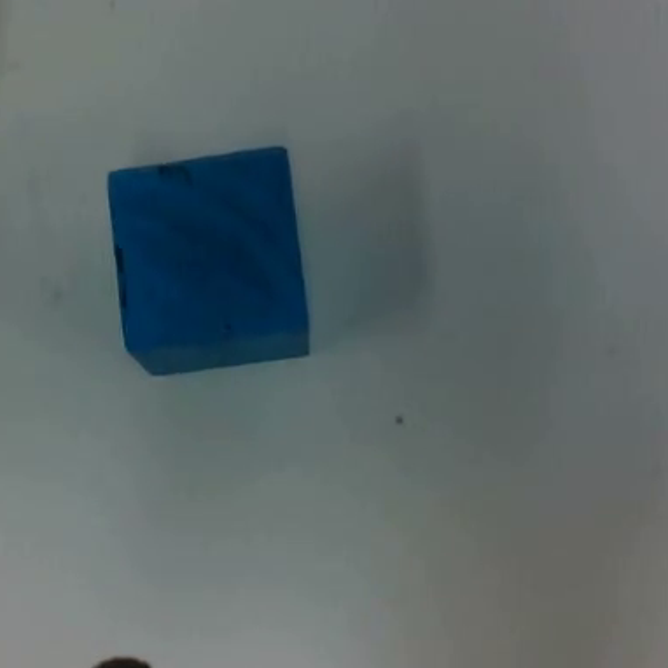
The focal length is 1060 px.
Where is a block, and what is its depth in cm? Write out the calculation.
Location: (212, 298)
Endpoints: (195, 159), (221, 366)
Apparent span = √((221 − 195)² + (366 − 159)²) = 209 px
True span ≈ 6.0 cm
Depth = focal length × true span / apparent span = 1060 × 6.0 / 209 = 30.4 cm
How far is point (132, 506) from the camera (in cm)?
33.0
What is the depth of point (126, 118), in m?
0.344
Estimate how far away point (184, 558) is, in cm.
32.7
